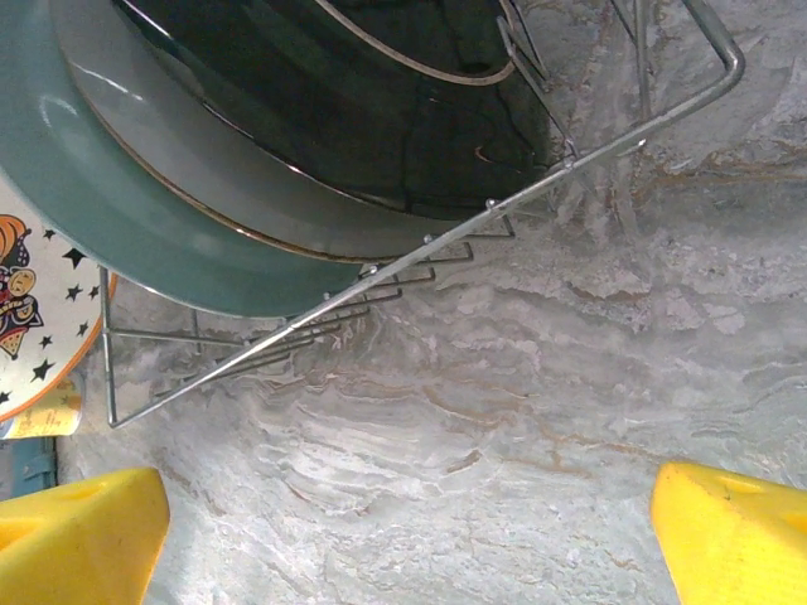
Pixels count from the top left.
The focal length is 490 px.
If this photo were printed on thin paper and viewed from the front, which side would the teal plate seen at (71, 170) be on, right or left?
left

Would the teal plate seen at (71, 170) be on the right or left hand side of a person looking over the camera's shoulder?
left

